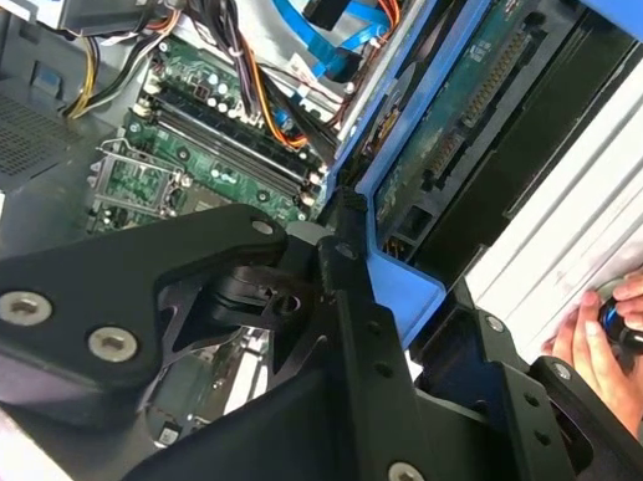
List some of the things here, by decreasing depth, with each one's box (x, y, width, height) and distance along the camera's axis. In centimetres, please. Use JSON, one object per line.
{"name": "green circuit board", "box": [87, 203, 72, 32], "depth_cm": 44.5}
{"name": "green circuit board", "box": [106, 162, 61, 46], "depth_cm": 43.5}
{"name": "green circuit board", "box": [127, 118, 179, 106], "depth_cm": 42.8}
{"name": "green circuit board", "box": [155, 37, 85, 74], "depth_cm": 38.7}

